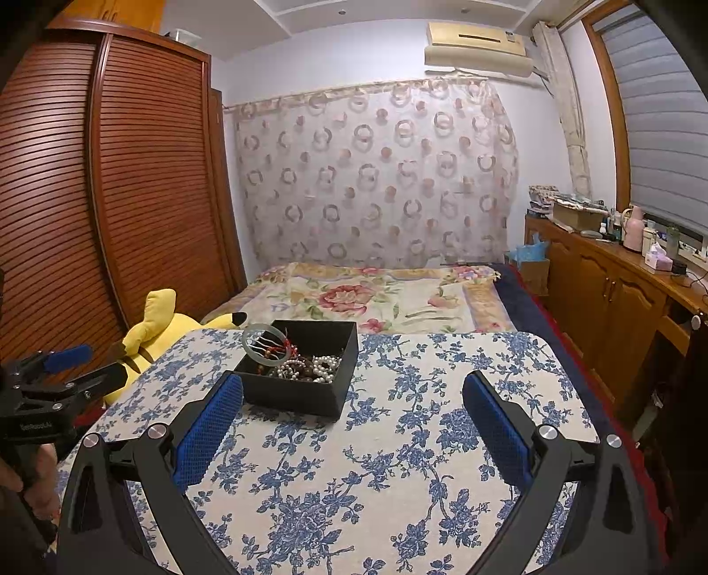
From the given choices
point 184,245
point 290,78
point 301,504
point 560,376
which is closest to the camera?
point 301,504

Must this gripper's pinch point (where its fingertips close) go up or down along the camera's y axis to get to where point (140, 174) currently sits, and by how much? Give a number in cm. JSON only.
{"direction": "up", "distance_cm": 51.6}

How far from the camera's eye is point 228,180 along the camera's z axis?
203.4cm

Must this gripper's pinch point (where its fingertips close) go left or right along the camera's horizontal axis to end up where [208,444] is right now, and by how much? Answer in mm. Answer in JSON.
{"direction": "left", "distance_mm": 52}

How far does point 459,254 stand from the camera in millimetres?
2079

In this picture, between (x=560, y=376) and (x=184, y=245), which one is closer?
(x=560, y=376)

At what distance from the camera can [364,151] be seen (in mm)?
1892

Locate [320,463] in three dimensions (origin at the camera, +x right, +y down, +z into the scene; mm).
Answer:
(-33, 167, 239)

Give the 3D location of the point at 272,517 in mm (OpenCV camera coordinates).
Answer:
(-73, 200, 180)

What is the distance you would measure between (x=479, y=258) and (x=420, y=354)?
194.9 cm

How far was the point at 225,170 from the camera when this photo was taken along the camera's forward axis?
1.943m

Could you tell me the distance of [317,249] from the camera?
2275 mm

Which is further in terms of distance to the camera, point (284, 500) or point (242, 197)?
point (242, 197)

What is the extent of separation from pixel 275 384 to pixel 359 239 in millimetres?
1989

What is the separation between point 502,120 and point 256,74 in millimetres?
2115

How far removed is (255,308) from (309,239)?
4.038 ft

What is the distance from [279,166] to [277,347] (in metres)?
2.079

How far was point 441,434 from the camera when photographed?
253mm

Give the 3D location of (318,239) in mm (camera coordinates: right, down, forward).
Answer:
(-288, -495, 2233)

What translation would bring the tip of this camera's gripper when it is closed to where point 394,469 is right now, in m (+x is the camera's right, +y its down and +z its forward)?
(0.039, 0.129, 0.096)

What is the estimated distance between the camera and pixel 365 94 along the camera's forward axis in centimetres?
169.0

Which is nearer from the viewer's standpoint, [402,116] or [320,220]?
[402,116]

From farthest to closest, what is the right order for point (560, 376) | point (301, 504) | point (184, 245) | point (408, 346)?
point (184, 245) → point (408, 346) → point (560, 376) → point (301, 504)

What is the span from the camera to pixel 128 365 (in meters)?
0.519

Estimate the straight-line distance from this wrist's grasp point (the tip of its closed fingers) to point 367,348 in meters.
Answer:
0.288

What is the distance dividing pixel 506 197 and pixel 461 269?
0.957m

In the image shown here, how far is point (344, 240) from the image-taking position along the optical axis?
220.7cm
